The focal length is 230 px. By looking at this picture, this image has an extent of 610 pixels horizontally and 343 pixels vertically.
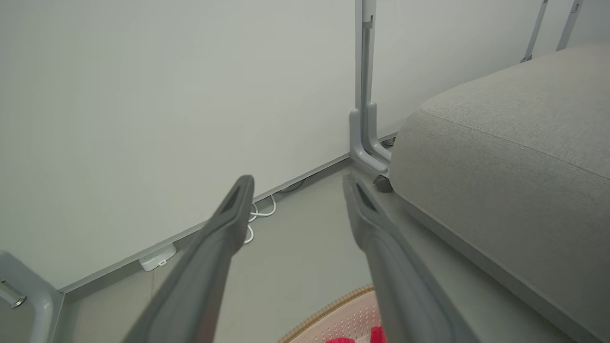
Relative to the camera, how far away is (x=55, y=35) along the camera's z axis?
1.185 feet

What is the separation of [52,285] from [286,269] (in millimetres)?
575

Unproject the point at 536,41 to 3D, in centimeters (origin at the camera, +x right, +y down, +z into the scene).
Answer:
(120.8, -64.5, 114.5)

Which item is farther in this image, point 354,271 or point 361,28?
point 361,28

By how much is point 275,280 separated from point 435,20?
96.3 centimetres

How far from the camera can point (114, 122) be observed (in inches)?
18.10

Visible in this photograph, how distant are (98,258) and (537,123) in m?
0.963

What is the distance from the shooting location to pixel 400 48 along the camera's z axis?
0.760 meters

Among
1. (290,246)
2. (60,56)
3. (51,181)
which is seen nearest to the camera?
(60,56)

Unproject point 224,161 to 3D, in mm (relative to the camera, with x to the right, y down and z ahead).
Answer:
(-217, -7, 622)

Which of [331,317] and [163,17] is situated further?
[163,17]

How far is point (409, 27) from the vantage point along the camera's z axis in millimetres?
738

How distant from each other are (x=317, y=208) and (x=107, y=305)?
627 millimetres

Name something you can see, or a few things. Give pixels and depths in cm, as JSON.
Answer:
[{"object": "seat", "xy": [514, 152], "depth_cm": 35.6}]

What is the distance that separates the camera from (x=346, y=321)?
15.61 inches

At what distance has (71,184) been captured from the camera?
46.4 centimetres

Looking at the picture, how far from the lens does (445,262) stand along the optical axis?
557 millimetres

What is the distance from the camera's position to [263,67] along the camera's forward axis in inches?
22.35
